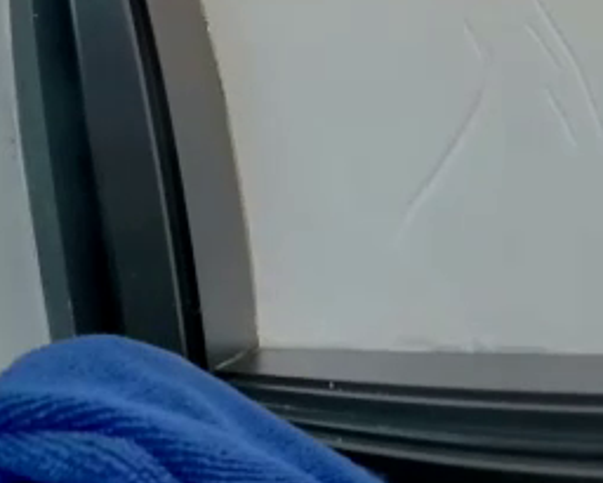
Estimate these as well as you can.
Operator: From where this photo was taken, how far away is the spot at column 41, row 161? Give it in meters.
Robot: 0.162m
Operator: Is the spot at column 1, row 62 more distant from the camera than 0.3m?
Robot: no
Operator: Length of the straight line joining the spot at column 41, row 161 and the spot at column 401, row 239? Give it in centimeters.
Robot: 19.2cm
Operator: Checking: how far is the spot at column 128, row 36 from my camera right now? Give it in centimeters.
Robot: 16.1cm
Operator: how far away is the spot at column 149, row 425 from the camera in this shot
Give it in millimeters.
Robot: 56mm
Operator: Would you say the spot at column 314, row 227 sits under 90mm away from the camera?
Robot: no
